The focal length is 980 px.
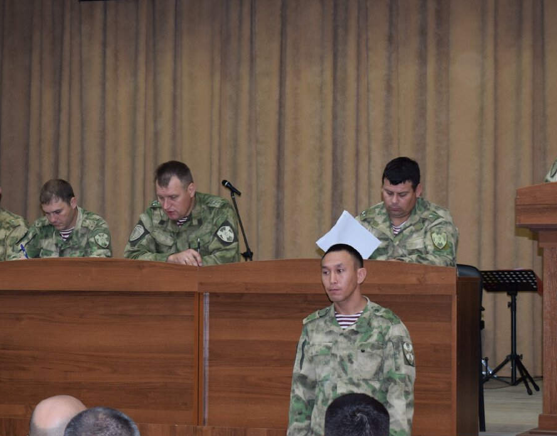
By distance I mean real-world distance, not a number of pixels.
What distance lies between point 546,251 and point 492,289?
128 inches

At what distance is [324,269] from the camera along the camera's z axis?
3.81 metres

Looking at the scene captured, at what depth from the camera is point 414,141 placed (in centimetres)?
851

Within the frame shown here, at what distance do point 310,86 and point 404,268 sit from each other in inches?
190

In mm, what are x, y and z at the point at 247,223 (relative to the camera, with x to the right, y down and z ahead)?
(-286, 49, 9011)

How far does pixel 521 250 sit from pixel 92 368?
4.60 m

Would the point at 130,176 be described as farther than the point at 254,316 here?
Yes

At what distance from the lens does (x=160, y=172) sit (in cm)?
509

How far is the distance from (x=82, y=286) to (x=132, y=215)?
4.65m

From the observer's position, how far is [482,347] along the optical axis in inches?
319

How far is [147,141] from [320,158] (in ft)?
5.58

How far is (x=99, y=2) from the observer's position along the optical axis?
9531 millimetres

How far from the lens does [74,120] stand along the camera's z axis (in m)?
9.57

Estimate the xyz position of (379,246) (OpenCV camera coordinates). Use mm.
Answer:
(523, 147, 5022)

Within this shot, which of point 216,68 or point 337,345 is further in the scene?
point 216,68

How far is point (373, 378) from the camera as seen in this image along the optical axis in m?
3.76

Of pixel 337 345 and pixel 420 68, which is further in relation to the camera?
pixel 420 68

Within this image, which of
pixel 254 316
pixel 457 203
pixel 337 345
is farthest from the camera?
pixel 457 203

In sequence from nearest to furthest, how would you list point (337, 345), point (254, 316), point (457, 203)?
1. point (337, 345)
2. point (254, 316)
3. point (457, 203)

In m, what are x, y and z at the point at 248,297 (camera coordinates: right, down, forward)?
(-0.14, 0.36, 4.49)

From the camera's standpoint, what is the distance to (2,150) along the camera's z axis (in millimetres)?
9777

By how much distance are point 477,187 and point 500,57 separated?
1.12 meters

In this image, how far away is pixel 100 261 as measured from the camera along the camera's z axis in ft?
15.5
